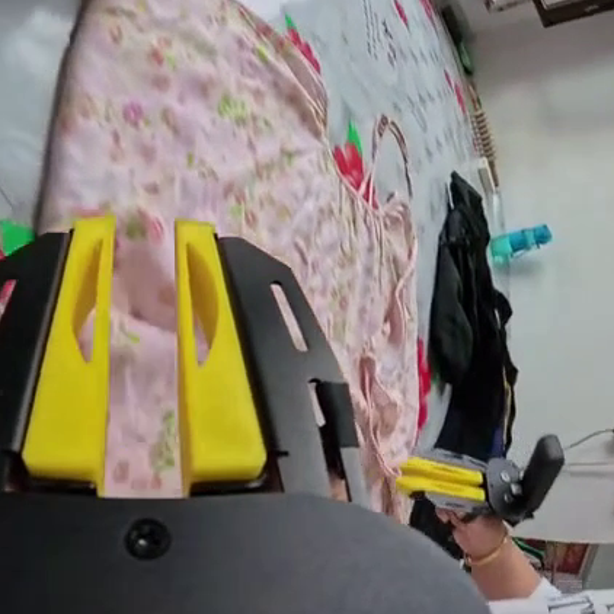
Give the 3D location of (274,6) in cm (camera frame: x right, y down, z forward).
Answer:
(-1.3, -32.0, 37.2)

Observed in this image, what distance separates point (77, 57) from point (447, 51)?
155.7 cm

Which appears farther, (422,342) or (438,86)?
(438,86)

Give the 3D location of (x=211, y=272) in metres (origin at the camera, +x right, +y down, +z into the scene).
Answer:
(-0.023, -0.008, 0.100)

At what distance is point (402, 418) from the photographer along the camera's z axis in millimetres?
581

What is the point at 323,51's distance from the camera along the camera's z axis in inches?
18.12

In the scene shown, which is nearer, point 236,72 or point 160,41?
point 160,41

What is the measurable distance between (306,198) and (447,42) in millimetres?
1457

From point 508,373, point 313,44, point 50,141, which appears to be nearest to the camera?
point 50,141

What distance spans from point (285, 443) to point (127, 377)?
0.171m

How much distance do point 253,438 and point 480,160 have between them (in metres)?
1.610

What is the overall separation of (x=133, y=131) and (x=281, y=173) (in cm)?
16.0

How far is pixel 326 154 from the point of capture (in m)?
0.430

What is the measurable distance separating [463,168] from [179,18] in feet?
3.603

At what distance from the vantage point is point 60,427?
0.061 meters

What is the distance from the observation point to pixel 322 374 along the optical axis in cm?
8.8

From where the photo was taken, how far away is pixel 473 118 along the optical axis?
4.833 feet

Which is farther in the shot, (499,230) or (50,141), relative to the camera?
(499,230)

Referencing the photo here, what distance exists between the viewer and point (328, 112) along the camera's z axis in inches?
17.80

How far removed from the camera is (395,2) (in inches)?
32.75

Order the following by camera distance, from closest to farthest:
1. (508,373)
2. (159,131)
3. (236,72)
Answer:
1. (159,131)
2. (236,72)
3. (508,373)

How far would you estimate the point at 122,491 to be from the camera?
0.723 ft

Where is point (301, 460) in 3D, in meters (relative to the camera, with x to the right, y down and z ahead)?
(0.000, 0.027, 0.073)
